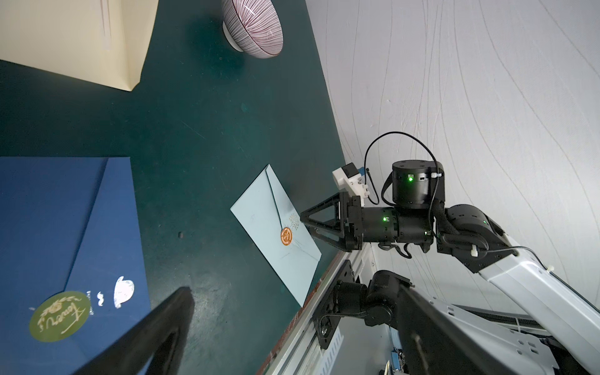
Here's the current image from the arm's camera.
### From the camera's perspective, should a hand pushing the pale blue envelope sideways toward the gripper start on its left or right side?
left

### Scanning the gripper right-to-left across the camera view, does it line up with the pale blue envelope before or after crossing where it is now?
after

